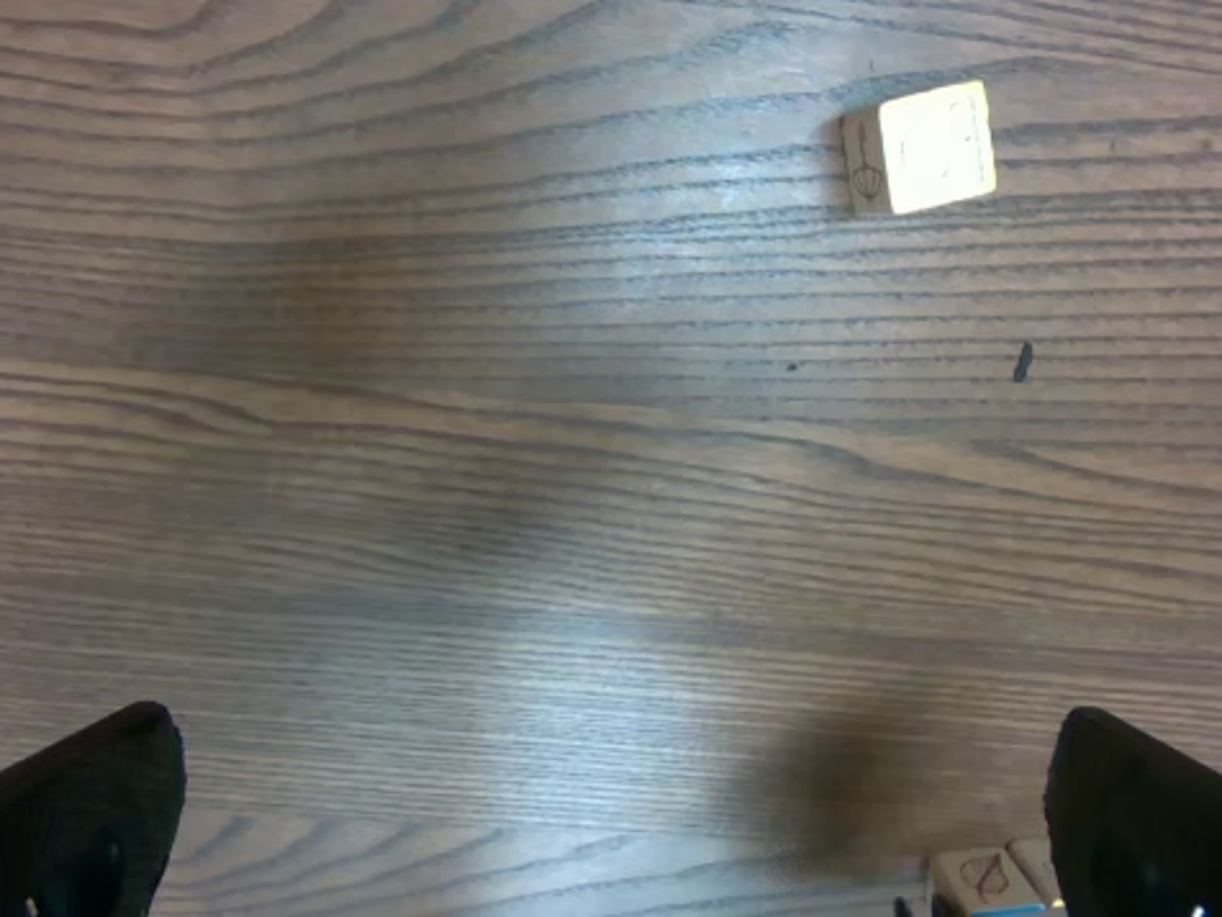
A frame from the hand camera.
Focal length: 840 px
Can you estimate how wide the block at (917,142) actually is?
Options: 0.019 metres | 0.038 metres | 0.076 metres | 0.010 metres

0.038 metres

